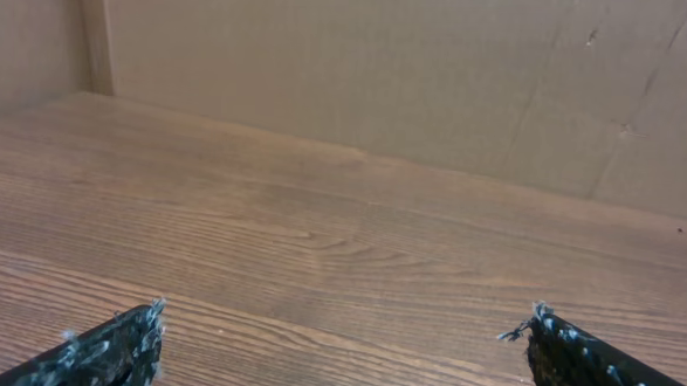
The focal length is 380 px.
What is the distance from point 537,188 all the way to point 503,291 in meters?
0.29

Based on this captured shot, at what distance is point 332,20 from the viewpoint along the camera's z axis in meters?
0.55

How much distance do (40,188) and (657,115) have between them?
31.11 inches

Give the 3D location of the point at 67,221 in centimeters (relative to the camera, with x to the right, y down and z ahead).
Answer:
(-26.7, 2.8, 36.9)

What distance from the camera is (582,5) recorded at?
19.23 inches

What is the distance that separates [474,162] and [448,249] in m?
0.24

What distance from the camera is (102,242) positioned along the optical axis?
1.151 feet

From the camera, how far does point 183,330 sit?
283mm

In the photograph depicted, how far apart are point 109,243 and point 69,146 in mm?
225

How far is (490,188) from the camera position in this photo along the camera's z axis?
0.57 metres

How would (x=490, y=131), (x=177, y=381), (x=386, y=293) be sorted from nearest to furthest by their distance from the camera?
(x=177, y=381)
(x=386, y=293)
(x=490, y=131)

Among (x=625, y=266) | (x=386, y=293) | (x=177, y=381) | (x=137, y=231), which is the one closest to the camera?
(x=177, y=381)

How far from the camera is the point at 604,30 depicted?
497mm

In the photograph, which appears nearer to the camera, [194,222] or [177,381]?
[177,381]

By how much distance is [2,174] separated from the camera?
1.373ft

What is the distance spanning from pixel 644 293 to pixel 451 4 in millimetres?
424

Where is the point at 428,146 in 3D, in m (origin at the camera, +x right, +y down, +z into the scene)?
(0.138, -0.074, 0.612)

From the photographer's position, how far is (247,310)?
308 mm

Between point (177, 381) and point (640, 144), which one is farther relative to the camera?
point (640, 144)

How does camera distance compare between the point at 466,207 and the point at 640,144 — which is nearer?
the point at 466,207

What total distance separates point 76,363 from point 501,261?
0.41m

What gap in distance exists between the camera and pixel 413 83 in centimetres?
57.2

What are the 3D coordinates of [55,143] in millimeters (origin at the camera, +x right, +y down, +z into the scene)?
(-374, -65, 496)
